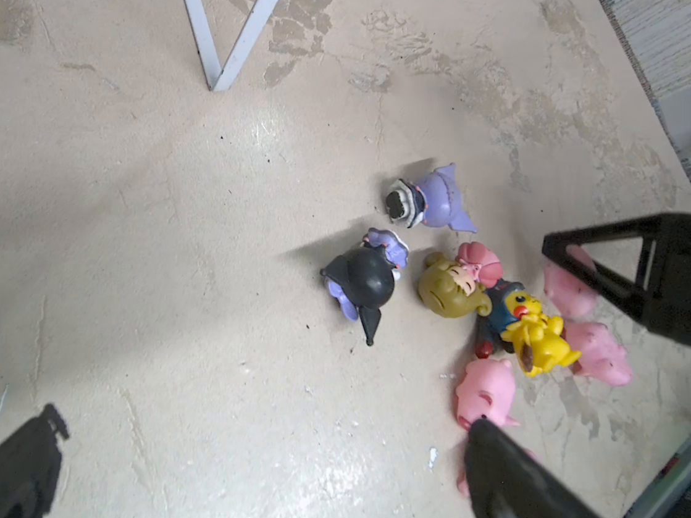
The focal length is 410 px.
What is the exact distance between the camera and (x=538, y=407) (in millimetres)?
363

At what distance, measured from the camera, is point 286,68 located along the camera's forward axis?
29.2 centimetres

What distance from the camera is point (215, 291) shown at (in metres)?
0.23

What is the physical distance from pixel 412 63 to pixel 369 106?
7.2 cm

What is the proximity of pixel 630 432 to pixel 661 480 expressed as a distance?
4.1 cm

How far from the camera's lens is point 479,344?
1.089 feet

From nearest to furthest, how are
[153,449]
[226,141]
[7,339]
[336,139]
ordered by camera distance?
[7,339] < [153,449] < [226,141] < [336,139]

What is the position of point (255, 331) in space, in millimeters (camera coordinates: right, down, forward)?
(-54, 39, 244)

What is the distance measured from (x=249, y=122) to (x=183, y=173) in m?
0.06

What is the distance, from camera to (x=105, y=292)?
20.0 centimetres

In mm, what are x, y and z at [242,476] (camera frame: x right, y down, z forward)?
(-56, 107, 227)

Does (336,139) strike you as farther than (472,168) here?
No

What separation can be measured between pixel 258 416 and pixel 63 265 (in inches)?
5.10

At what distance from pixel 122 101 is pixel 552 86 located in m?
0.45

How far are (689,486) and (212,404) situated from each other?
1.376 ft

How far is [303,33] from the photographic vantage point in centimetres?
30.8

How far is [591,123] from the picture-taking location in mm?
507

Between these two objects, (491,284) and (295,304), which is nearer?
(295,304)

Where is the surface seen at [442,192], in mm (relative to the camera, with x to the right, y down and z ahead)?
(64, -45, 305)

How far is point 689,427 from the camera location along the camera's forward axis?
46.5 cm

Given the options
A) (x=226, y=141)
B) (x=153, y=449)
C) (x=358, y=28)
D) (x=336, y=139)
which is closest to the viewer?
(x=153, y=449)

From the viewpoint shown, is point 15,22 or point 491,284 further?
point 491,284

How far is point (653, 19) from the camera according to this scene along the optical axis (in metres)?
0.62
